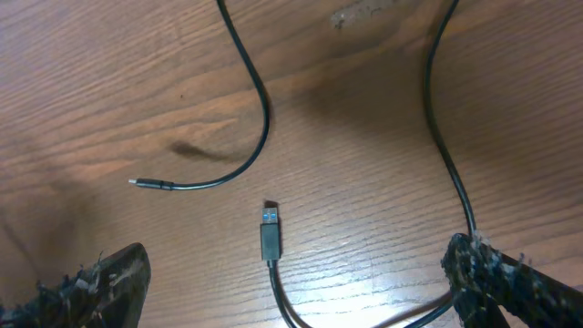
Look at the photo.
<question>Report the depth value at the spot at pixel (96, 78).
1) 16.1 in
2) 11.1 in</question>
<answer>2</answer>
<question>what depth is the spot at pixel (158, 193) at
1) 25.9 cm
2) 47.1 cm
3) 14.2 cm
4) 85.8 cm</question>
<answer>1</answer>
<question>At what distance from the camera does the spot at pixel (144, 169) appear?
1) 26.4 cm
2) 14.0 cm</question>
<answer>1</answer>
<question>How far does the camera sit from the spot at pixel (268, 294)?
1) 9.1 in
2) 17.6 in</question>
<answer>1</answer>
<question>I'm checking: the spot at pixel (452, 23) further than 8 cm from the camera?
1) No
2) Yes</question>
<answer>2</answer>
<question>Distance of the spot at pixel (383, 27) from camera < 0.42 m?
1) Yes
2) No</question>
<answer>1</answer>
